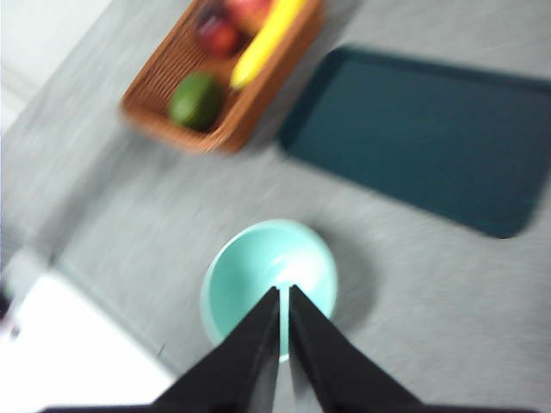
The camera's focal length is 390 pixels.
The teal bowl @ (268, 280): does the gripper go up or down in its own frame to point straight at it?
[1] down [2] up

1

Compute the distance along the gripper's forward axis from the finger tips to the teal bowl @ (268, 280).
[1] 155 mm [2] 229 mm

2

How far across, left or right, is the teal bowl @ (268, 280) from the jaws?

Left by 15 mm.

